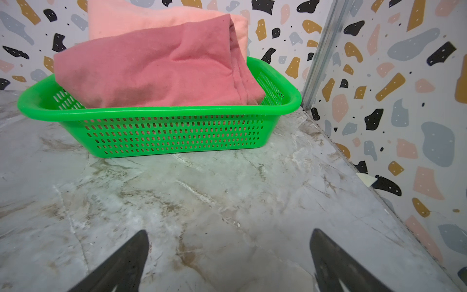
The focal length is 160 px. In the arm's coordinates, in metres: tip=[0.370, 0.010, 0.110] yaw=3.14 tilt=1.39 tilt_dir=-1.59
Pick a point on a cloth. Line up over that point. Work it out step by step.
Cloth: pixel (180, 65)
Spot straight below the gripper: (220, 290)
Gap right in the image ≈ -0.069 m
Gap up in the image ≈ 0.205 m
Image right, in the arm's axes = (cos(yaw), sin(yaw)) = (cos(3.14), sin(3.14)) = (-1.000, 0.002)
Image up, in the arm's axes = (-sin(yaw), cos(yaw)) = (-0.002, -1.000)
Move = gap right × image right + gap up × image up = -0.069 × (-1.000, 0.002) + 0.205 × (-0.002, -1.000) = (0.069, -0.205) m
New position = tip + move = (0.370, 0.010) + (0.069, -0.205) = (0.439, -0.195) m
Length of the move = √(0.069² + (-0.205)²) = 0.216 m
Lined up already (within 0.02 m)? 0.216 ≥ 0.02, so no
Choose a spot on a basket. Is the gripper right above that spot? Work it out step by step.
Basket: pixel (117, 132)
Spot straight below the gripper: (220, 290)
Gap right in the image ≈ -0.147 m
Gap up in the image ≈ 0.144 m
Image right, in the arm's axes = (cos(yaw), sin(yaw)) = (cos(3.14), sin(3.14)) = (-1.000, 0.002)
Image up, in the arm's axes = (-sin(yaw), cos(yaw)) = (-0.002, -1.000)
Move = gap right × image right + gap up × image up = -0.147 × (-1.000, 0.002) + 0.144 × (-0.002, -1.000) = (0.147, -0.144) m
New position = tip + move = (0.370, 0.010) + (0.147, -0.144) = (0.517, -0.134) m
Length of the move = √(0.147² + (-0.144)²) = 0.206 m
Lined up (within 0.02 m)? 0.206 ≥ 0.02, so no
